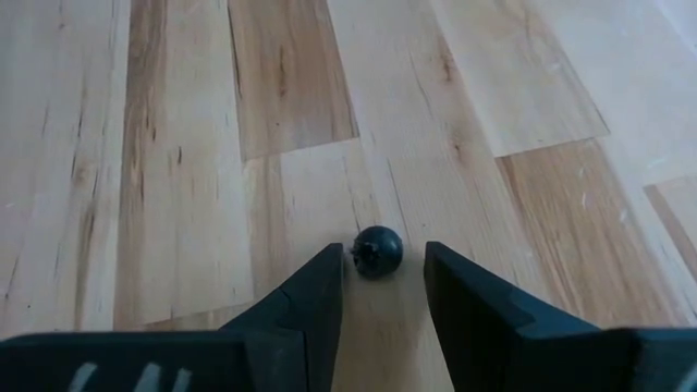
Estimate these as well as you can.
### Do you know how wide the small dark ball is in millimeters?
15mm

